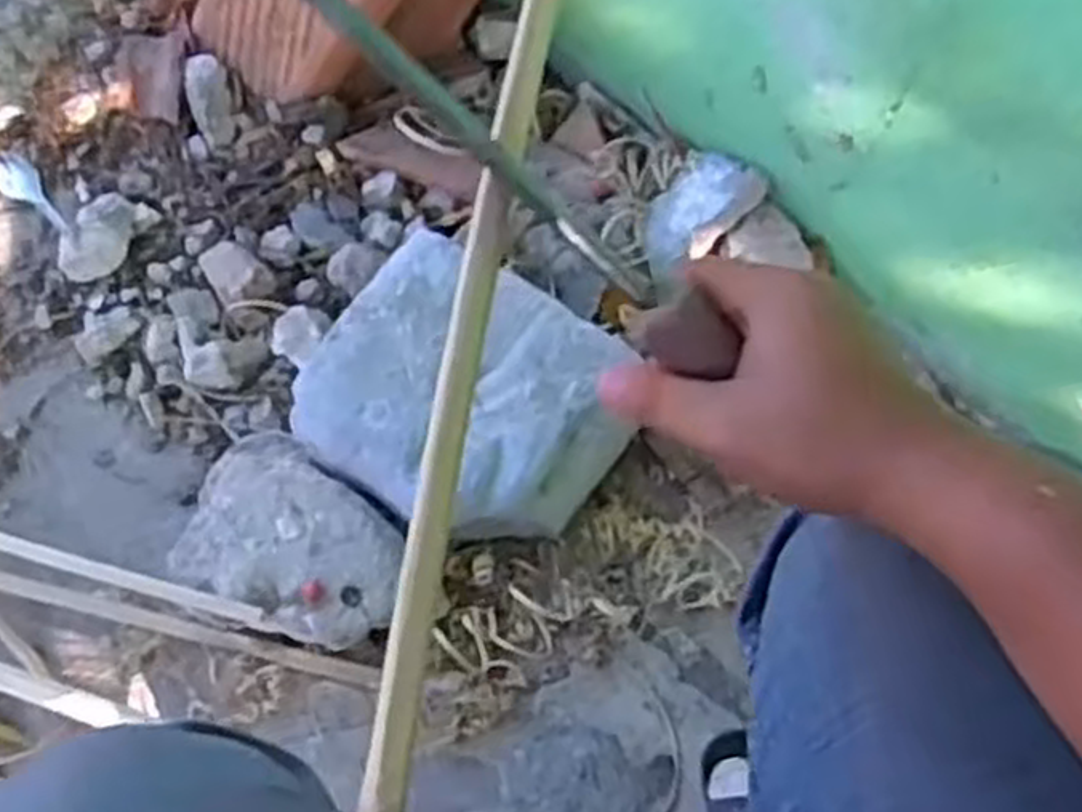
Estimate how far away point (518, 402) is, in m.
0.883
